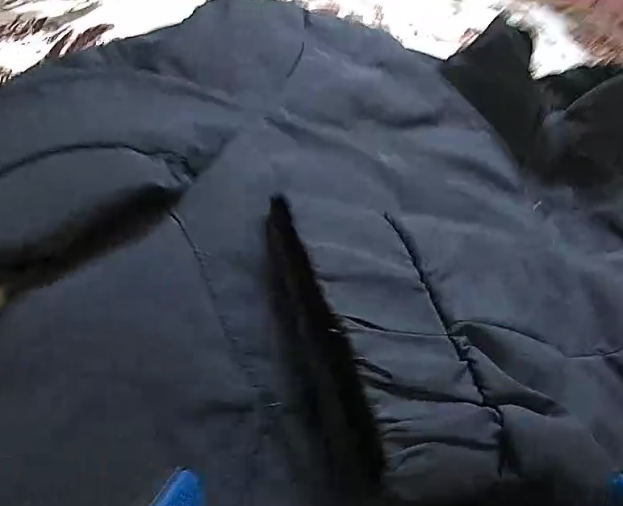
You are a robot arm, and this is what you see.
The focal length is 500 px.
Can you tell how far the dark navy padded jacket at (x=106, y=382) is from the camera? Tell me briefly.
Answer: From the lens, the dark navy padded jacket at (x=106, y=382) is about 120 mm away.
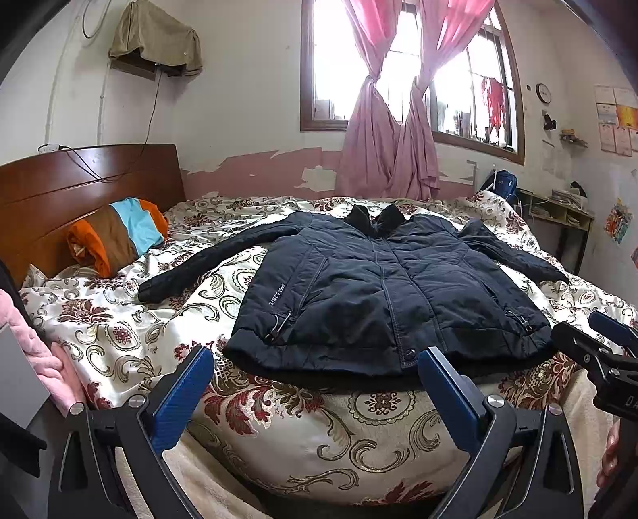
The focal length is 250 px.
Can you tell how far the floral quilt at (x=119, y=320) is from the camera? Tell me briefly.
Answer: From the lens, the floral quilt at (x=119, y=320) is about 348 mm away.
